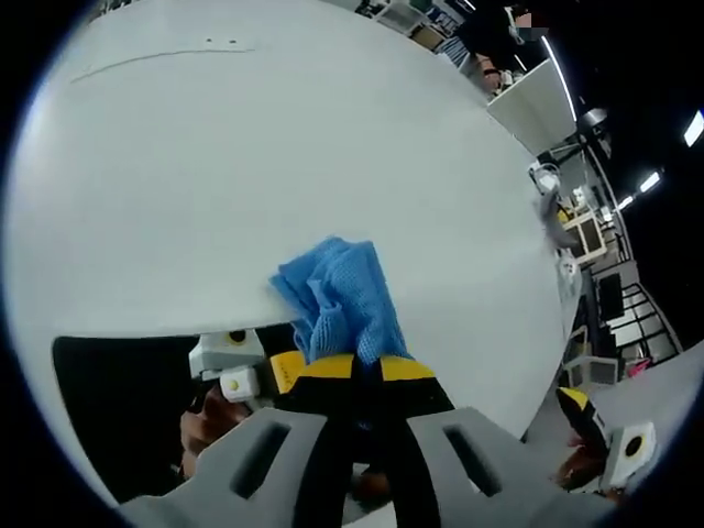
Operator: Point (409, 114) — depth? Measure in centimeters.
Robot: about 28.3 centimeters
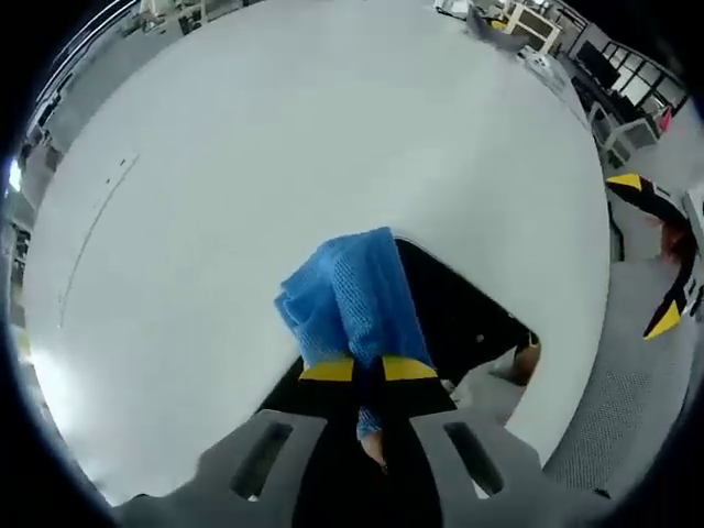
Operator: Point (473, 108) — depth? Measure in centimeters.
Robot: about 21.6 centimeters
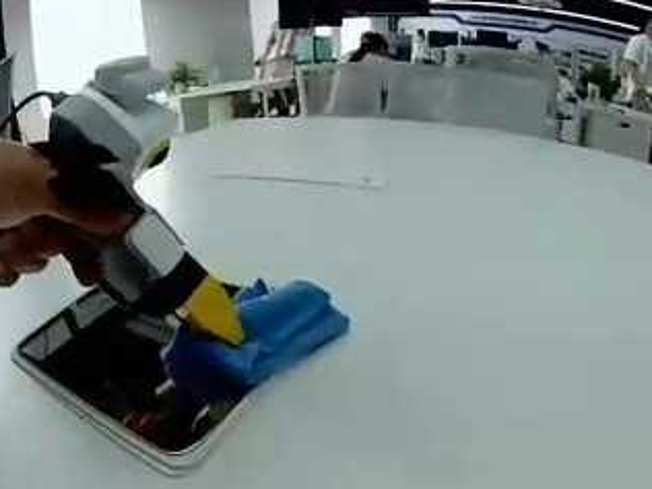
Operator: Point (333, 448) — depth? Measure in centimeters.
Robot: about 20.0 centimeters
